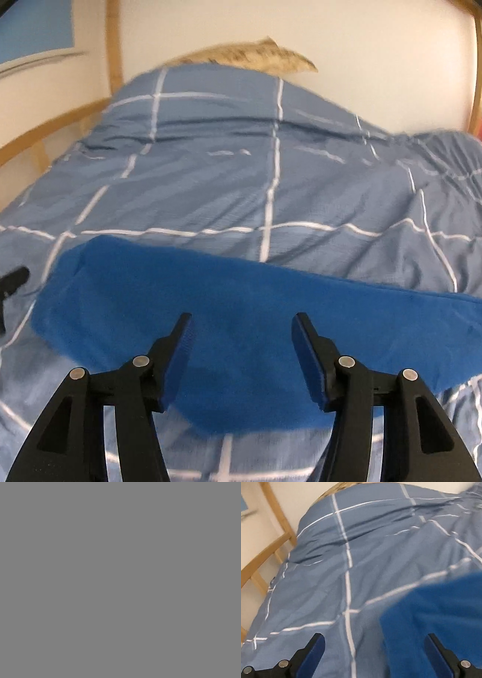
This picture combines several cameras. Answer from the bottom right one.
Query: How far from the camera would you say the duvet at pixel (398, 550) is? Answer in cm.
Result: Measured from the camera, the duvet at pixel (398, 550) is 37.0 centimeters away.
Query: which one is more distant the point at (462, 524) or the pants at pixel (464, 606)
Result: In this photo, of the point at (462, 524) and the pants at pixel (464, 606), the more distant one is the point at (462, 524).
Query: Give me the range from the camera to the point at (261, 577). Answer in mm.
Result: From the lens, the point at (261, 577) is about 603 millimeters away.
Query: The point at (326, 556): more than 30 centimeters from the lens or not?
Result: yes
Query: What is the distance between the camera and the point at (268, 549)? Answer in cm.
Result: The camera is separated from the point at (268, 549) by 70.6 centimeters.
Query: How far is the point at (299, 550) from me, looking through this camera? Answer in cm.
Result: In this image, the depth of the point at (299, 550) is roughly 60.7 centimeters.
